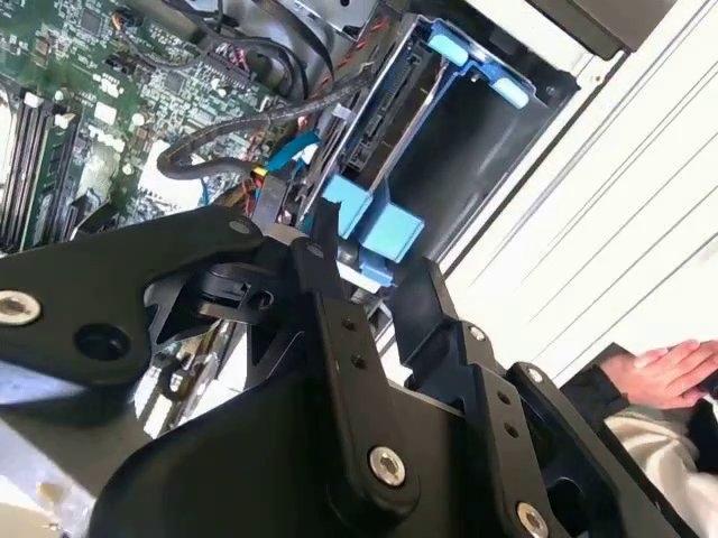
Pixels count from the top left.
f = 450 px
[INFO] the spot at <135, 294> depth: 7.5cm
[INFO] distance the spot at <141, 147> to the spot at <452, 471>: 33.3cm
[INFO] measured depth of the spot at <103, 29>: 29.2cm
[INFO] farther from camera (the spot at <84, 297> vs the spot at <141, 147>): The spot at <141, 147>
[INFO] the spot at <590, 61> depth: 16.5cm
[INFO] true distance the spot at <103, 29> to the spot at <590, 61>: 29.7cm
